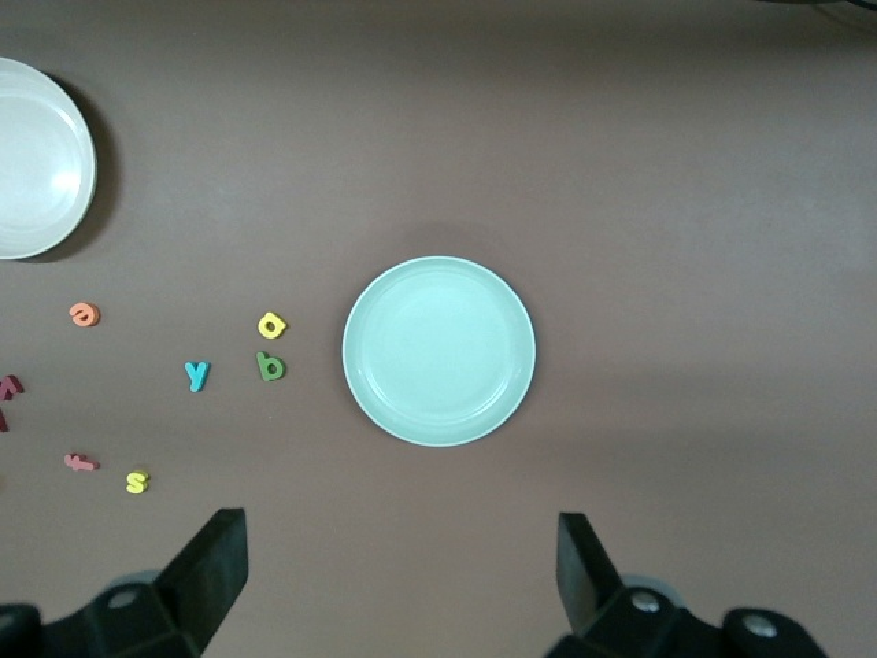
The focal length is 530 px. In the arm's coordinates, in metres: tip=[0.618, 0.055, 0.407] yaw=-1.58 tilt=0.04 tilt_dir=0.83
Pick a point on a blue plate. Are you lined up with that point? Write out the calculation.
Blue plate: at (440, 342)
Going straight down, the gripper lands at: (440, 354)
Gap right in the picture ≈ 0.001 m
Gap up in the picture ≈ 0.013 m
Picture right, in the arm's axes = (cos(yaw), sin(yaw)) = (cos(-1.58), sin(-1.58)) = (-0.009, -1.000)
Picture up, in the arm's axes = (-sin(yaw), cos(yaw)) = (1.000, -0.009)
Move = gap right * picture right + gap up * picture up = 0.001 * (-0.009, -1.000) + 0.013 * (1.000, -0.009) = (0.013, -0.001) m
Target = tip + move = (0.618, 0.055) + (0.013, -0.001) = (0.631, 0.054) m
Distance to move = sqrt(0.013^2 + (-0.001)^2) = 0.013 m
Lined up (within 0.02 m)? 0.013 < 0.02, so yes
